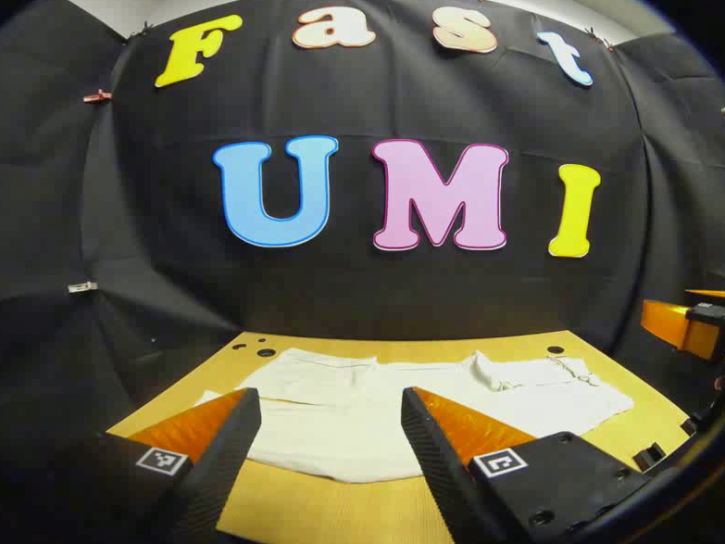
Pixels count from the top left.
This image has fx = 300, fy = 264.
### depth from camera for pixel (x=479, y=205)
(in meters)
0.674

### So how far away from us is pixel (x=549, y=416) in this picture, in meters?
0.428

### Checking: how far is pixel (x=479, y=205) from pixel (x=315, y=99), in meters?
0.522

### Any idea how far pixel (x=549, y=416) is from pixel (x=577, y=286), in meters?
0.499

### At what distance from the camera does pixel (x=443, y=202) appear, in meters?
0.680

